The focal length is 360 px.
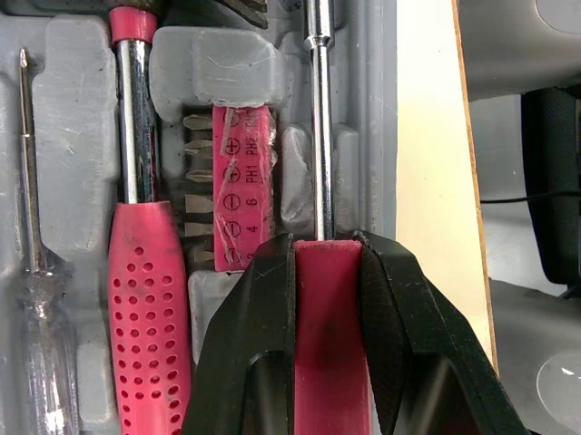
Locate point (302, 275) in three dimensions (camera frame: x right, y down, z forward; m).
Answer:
(0.003, 0.014, 0.086)

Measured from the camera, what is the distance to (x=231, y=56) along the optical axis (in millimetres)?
97

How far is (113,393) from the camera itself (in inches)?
4.21

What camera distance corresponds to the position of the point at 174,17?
100mm

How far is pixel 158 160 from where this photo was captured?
10.1 centimetres

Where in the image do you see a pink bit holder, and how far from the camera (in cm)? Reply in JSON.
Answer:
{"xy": [243, 180], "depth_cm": 9.9}

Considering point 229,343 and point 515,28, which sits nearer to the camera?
point 229,343

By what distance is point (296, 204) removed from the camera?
105mm

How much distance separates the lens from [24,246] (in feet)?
0.32

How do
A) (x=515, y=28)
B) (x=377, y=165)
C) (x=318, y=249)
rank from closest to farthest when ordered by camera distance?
(x=318, y=249) < (x=377, y=165) < (x=515, y=28)

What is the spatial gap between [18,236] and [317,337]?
8.4 centimetres

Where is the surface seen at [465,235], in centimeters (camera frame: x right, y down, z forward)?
(6.5, 0.7, 13.3)

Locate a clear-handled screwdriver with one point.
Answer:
(41, 300)

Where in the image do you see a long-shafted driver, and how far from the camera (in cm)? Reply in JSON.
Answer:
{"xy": [319, 136], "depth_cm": 10.2}

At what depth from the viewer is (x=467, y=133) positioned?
132mm

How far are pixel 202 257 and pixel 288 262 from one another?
3.4 cm

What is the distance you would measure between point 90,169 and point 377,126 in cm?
8.2

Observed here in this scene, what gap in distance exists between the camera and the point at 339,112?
0.353 ft

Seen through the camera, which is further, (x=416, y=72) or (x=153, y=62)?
(x=416, y=72)

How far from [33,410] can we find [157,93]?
97 mm
